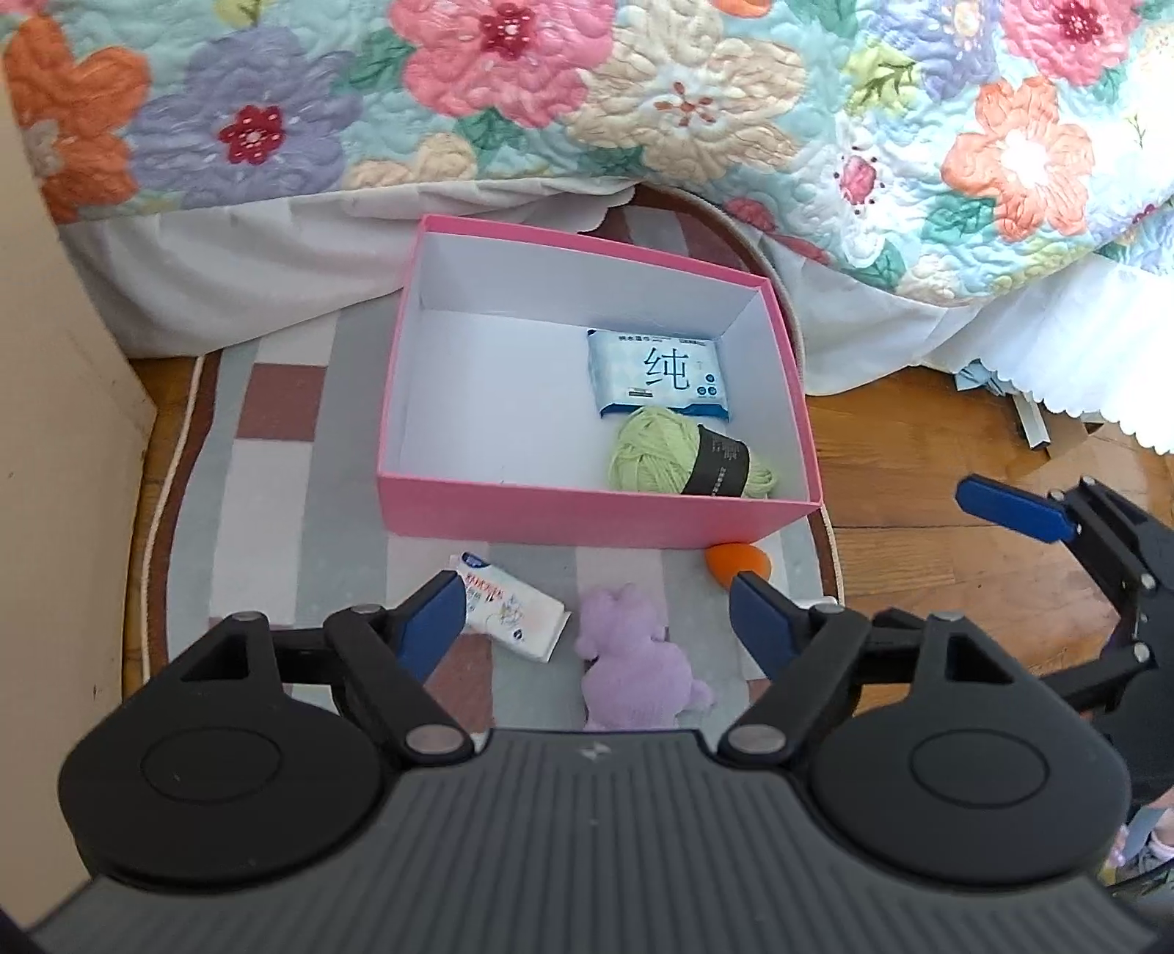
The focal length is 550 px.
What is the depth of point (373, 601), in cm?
33.7
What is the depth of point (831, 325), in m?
0.478
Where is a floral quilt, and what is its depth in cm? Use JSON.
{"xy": [587, 110], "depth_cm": 32.6}
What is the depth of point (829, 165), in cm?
33.7
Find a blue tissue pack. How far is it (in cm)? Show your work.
Position in the image: (658, 370)
Edges: (591, 372), (723, 377)
Size in the image = sqrt((723 - 591)^2 + (377 - 372)^2) = 132 px
Actual size: about 11.7 cm
Depth = focal length * actual size / size in the image = 550 * 11.7 / 132 = 48.8 cm
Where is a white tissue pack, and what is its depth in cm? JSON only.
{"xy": [515, 604], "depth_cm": 34.6}
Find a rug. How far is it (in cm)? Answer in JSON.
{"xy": [278, 471], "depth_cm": 35.3}
